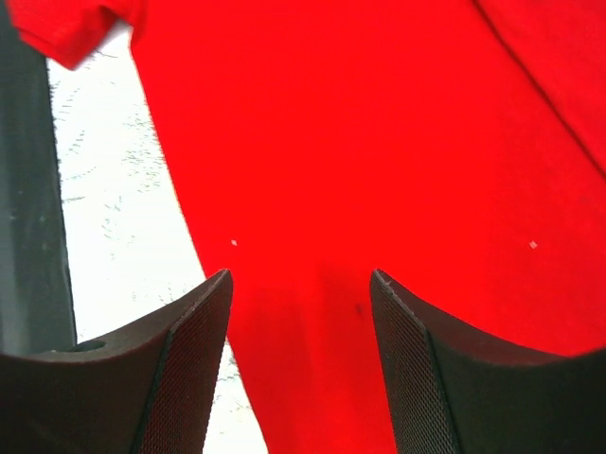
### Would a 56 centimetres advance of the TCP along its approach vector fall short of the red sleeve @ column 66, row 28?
No

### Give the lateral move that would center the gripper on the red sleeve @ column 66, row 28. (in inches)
Around 7.3 inches left.

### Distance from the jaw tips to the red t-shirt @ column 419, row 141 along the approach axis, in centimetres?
12.5 centimetres ahead.

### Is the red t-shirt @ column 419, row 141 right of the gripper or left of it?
Right.

